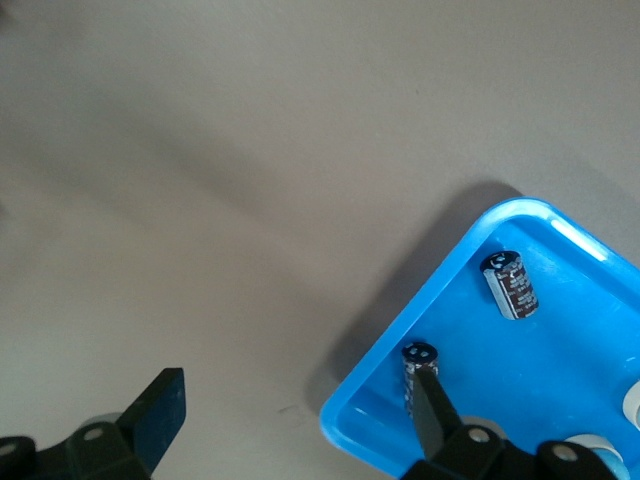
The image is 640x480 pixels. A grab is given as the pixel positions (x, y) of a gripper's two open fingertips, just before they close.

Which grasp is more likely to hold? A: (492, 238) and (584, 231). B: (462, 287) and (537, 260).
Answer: B

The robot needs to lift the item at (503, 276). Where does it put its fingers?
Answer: [[471, 290], [532, 264]]

